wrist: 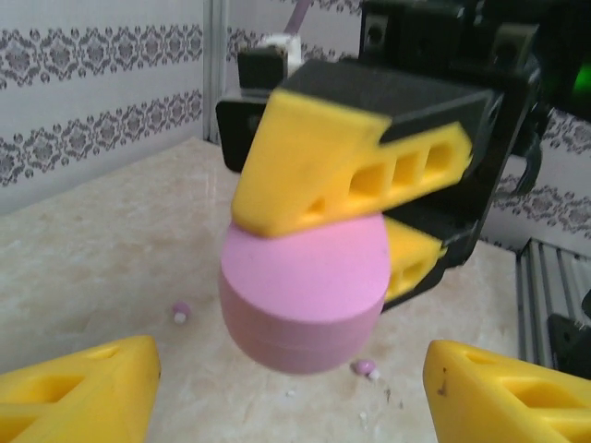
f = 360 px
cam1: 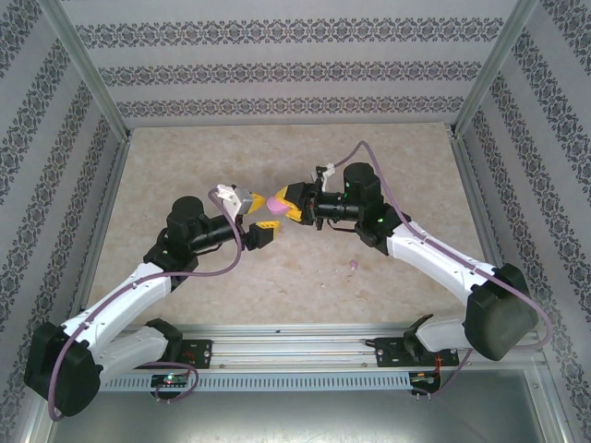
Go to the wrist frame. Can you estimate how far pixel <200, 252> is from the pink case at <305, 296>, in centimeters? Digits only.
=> 46.4
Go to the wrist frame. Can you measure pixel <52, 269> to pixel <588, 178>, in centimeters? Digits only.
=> 81.2
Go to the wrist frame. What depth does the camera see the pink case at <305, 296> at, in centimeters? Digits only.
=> 7.3
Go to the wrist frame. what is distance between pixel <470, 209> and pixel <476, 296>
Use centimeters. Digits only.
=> 44.9
